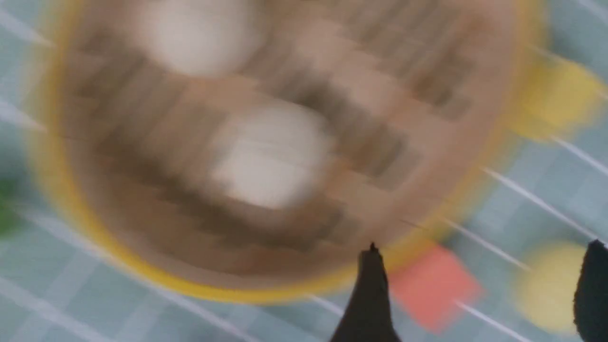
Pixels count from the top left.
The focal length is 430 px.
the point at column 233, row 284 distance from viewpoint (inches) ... 7.9
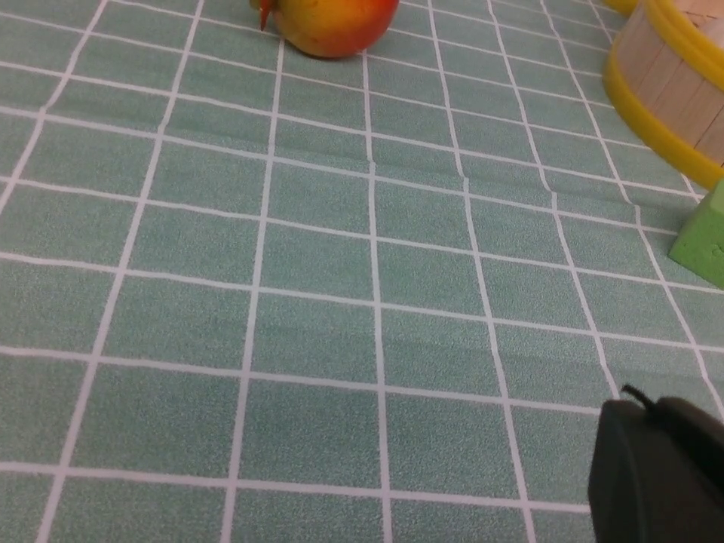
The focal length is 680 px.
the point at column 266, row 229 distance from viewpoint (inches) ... 11.2
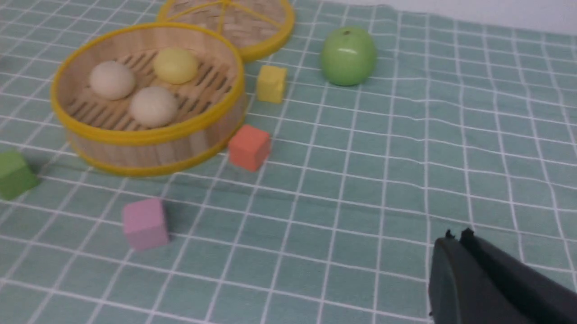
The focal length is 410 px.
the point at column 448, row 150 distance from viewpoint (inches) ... 19.1
